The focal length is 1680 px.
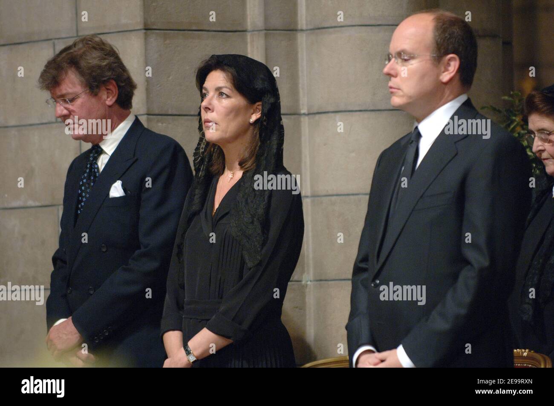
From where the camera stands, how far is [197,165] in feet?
27.6

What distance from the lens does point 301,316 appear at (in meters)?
12.6

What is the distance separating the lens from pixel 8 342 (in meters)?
13.0

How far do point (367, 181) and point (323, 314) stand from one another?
1.05 m

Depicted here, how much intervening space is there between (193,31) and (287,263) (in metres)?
5.18

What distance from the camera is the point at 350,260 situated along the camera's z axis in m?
12.4

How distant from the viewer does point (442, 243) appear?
255 inches

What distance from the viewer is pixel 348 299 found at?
12.4 metres

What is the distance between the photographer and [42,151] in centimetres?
1292

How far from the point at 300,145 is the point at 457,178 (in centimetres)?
631

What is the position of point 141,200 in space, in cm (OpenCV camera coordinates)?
(-70, -1, 874)

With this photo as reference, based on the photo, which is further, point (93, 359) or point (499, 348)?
point (93, 359)

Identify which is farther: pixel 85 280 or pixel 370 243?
pixel 85 280

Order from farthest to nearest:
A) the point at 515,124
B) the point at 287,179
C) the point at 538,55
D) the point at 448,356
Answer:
the point at 538,55
the point at 515,124
the point at 287,179
the point at 448,356

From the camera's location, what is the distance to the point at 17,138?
13.0 meters

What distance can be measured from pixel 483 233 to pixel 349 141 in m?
6.21

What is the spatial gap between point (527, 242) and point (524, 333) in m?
0.56

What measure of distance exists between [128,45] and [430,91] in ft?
19.3

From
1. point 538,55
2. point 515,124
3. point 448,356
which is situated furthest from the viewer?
point 538,55

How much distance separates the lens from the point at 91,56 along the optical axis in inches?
358

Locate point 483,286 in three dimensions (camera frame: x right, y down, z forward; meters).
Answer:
(0.76, 0.31, 6.21)

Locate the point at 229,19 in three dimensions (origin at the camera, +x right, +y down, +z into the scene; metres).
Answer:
(-0.36, -1.39, 12.72)

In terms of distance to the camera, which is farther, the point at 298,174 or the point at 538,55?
the point at 538,55
